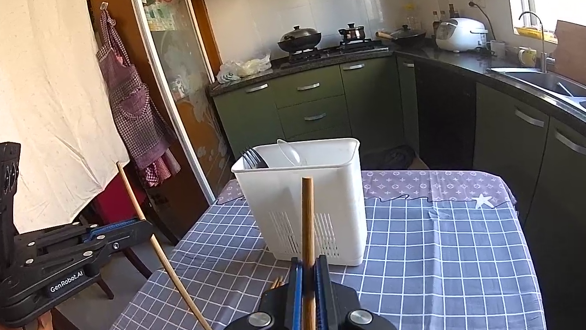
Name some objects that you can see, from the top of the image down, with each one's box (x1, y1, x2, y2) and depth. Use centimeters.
1. checkered apron: [97, 9, 176, 185], 116.4 cm
2. white rice cooker: [436, 18, 488, 53], 112.5 cm
3. small cooking pot: [339, 23, 366, 43], 168.5 cm
4. small cooking pot: [376, 25, 426, 46], 154.8 cm
5. small cooking pot: [278, 26, 322, 53], 161.6 cm
6. white plastic bag: [217, 53, 271, 83], 178.4 cm
7. white plastic basket: [232, 138, 367, 266], 30.9 cm
8. clear plastic spoon: [277, 139, 307, 167], 32.9 cm
9. black fork: [243, 147, 268, 169], 34.2 cm

